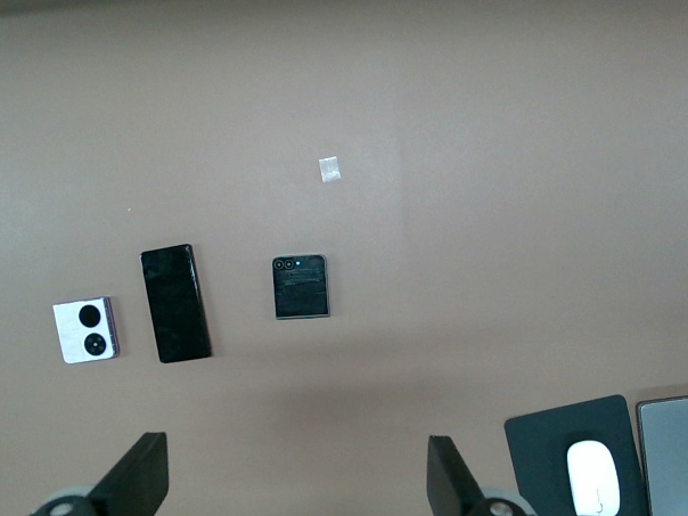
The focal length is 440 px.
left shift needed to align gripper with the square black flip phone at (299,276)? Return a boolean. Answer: True
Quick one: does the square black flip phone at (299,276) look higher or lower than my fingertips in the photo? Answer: Higher
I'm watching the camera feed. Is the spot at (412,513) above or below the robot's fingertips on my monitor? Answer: Below
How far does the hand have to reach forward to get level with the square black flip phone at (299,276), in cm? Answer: 42.9 cm
